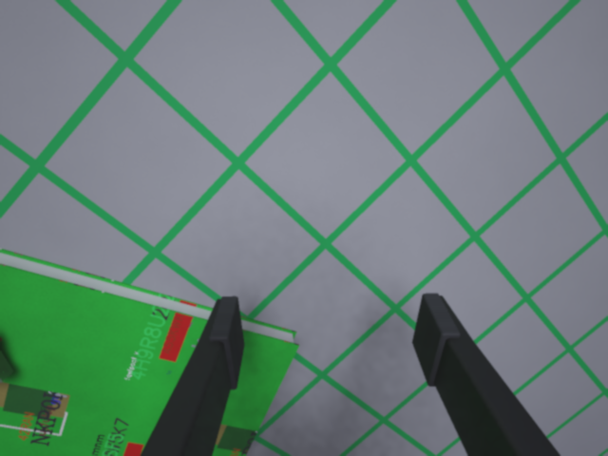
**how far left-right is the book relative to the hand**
99 mm left.

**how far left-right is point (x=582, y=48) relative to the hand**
118 mm right.

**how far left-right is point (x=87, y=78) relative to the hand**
92 mm left.

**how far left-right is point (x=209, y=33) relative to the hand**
46 mm left.

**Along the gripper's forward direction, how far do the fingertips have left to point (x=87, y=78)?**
45 mm.

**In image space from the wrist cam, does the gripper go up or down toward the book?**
Down.

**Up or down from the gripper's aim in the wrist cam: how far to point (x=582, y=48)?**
92 mm up.

